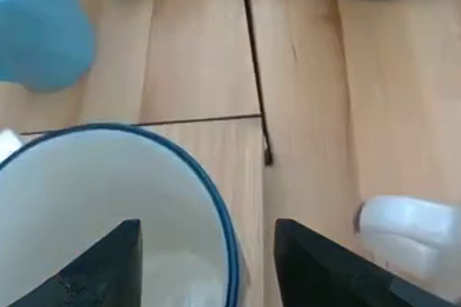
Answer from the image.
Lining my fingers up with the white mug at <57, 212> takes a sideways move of 5 cm left.
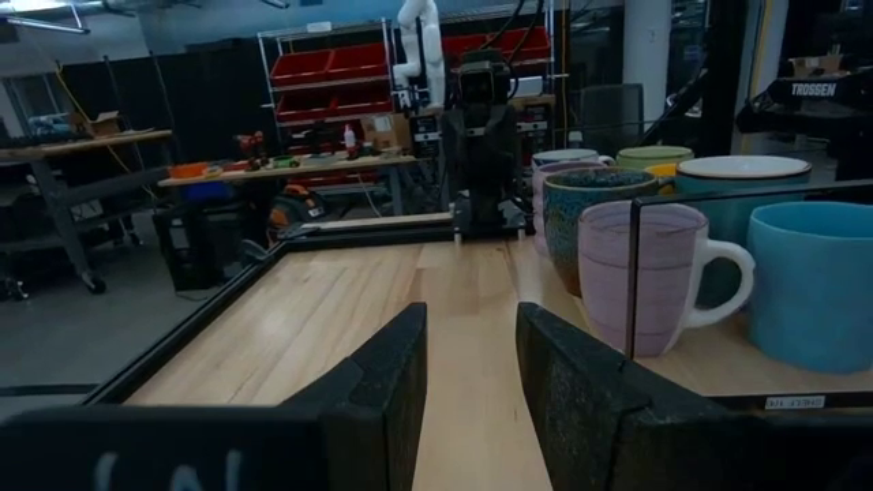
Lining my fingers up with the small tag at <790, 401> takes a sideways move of 22 cm right.
